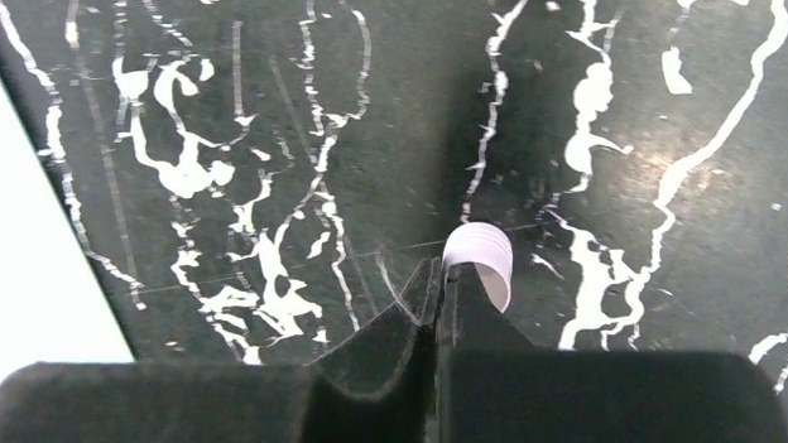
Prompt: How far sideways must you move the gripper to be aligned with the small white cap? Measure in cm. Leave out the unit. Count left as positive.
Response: -0.9

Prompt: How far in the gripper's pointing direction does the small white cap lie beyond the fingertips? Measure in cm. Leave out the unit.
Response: 0.8

